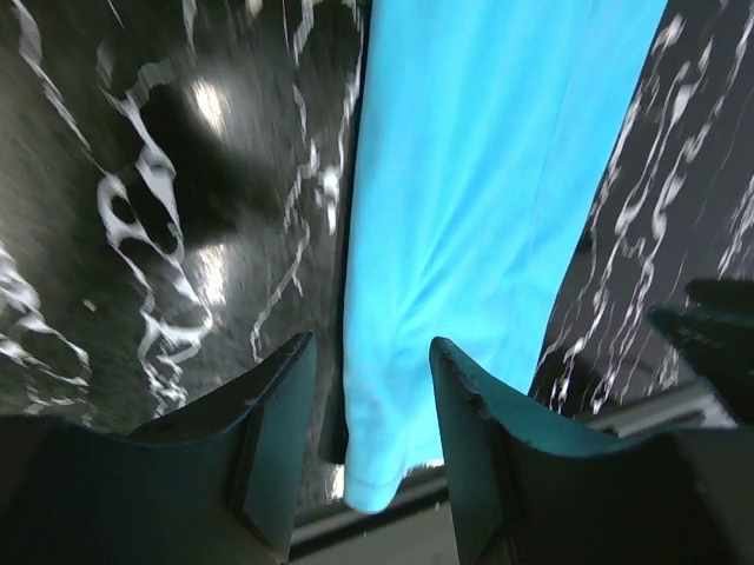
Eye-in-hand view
Operator: Measure the sideways offset of the turquoise cloth near (496, 99) from the jaws. I need it in centimetres.
Robot: 5.5 cm to the right
Operator: Along the approach direction, how far is the turquoise cloth near (496, 99) past the fingertips? I need it in centimetres.
Robot: about 11.8 cm
